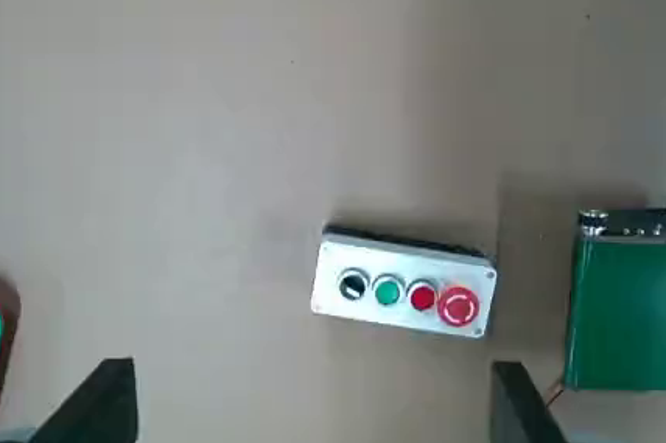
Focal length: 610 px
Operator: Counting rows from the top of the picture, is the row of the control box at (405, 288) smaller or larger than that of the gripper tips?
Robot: Smaller.
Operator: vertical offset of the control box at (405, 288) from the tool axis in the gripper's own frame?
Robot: Down: 10.8 cm.
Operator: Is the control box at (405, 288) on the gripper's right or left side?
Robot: Right.
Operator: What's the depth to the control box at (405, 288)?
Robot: 56.8 cm.
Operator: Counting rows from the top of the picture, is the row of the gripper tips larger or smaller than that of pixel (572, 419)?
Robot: Smaller.
